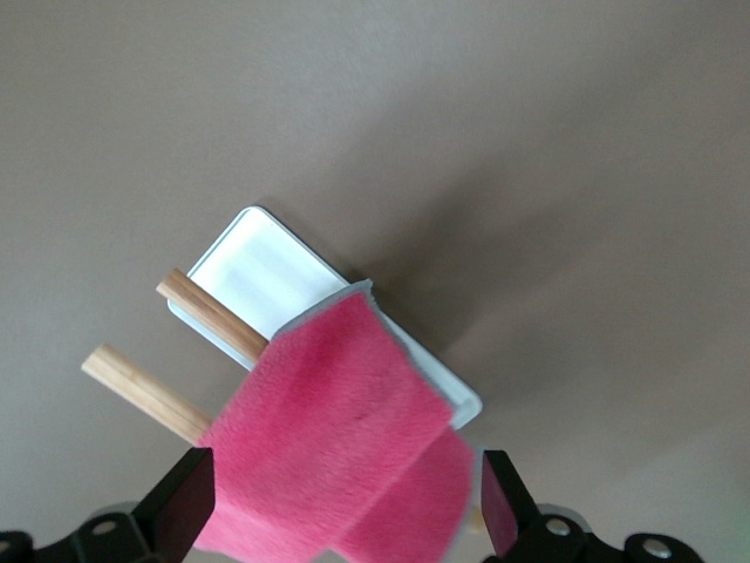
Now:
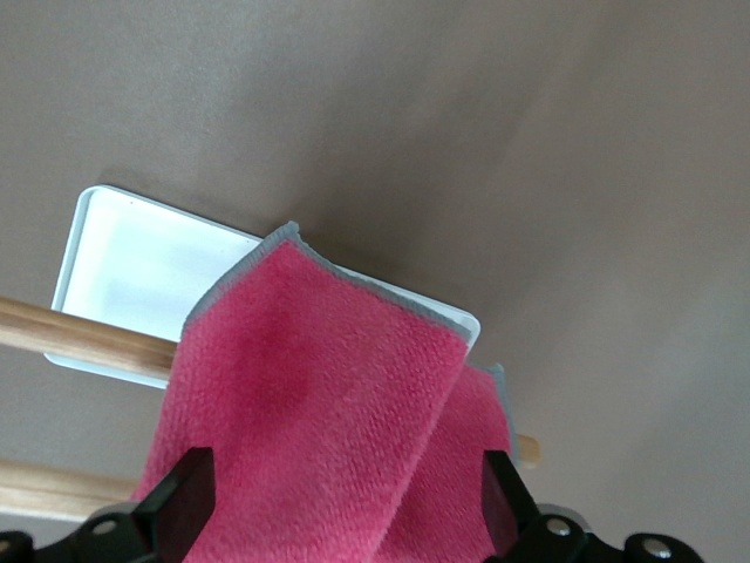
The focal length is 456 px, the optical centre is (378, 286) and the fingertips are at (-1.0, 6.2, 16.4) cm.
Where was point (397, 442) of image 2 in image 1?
[385, 465]
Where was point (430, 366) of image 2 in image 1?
[424, 422]
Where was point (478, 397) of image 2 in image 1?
[457, 464]
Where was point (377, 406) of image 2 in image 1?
[380, 436]
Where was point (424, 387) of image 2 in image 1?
[415, 435]
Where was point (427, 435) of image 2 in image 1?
[406, 467]
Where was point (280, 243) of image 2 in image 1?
[355, 292]
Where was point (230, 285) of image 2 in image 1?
[312, 317]
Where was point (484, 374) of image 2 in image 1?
[469, 448]
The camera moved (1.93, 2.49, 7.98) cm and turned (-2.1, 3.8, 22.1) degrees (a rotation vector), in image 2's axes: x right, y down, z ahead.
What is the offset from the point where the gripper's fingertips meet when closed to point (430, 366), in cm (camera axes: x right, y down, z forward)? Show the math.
Match in image 1: (424, 422)
Lens distortion: small, but the parallax is too slight for a reliable depth
Estimated depth ≈ 15.8 cm
Right of the camera = (x - centre x) × depth / focal length = (430 - 378) × 15.8 / 456 = 1.8 cm
Down from the camera = (y - centre y) × depth / focal length = (366 - 286) × 15.8 / 456 = 2.8 cm
From the fingertips = (right, down, depth) - fingertips = (1.8, 2.8, 15.8) - (-1.0, 6.2, 16.4) = (2.8, -3.4, -0.6) cm
Would closing now pinch that exact spot? no
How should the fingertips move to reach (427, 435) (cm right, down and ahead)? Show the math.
Match in image 1: (406, 467)
Lens distortion: small, but the parallax is too slight for a reliable depth
Estimated depth ≈ 14.9 cm
Right of the camera = (x - centre x) × depth / focal length = (427 - 378) × 14.9 / 456 = 1.6 cm
Down from the camera = (y - centre y) × depth / focal length = (435 - 286) × 14.9 / 456 = 4.9 cm
From the fingertips = (right, down, depth) - fingertips = (1.6, 4.9, 14.9) - (-1.0, 6.2, 16.4) = (2.6, -1.3, -1.5) cm
Would closing now pinch that exact spot? maybe
